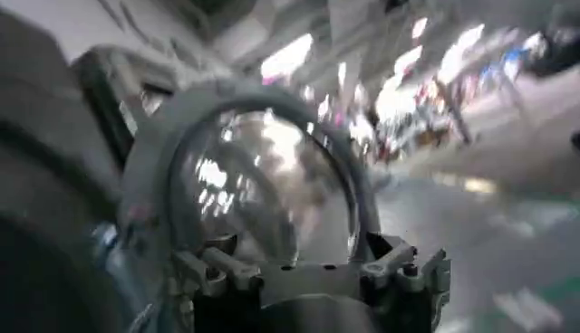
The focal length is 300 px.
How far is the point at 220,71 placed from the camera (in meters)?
5.13

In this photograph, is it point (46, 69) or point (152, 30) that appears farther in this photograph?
point (152, 30)

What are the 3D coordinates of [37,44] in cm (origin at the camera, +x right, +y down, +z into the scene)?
(-42.1, -20.9, 49.5)

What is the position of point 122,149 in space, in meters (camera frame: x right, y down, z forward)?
(-0.355, -0.044, 0.628)

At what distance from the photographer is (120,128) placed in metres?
0.63

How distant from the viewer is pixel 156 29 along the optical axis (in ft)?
10.80

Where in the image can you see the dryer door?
(264, 191)

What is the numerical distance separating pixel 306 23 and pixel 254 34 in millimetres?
1167

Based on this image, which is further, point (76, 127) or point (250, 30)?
point (250, 30)

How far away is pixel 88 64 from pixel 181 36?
3.88m

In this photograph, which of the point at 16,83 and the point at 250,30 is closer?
the point at 16,83

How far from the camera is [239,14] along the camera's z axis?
16.262 ft

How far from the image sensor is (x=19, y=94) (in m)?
0.41

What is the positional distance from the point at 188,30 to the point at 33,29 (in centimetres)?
451.3

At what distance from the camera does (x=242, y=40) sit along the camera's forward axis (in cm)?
547.8

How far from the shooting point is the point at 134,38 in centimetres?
265.6

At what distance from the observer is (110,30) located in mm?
2282

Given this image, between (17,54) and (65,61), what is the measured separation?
0.10m
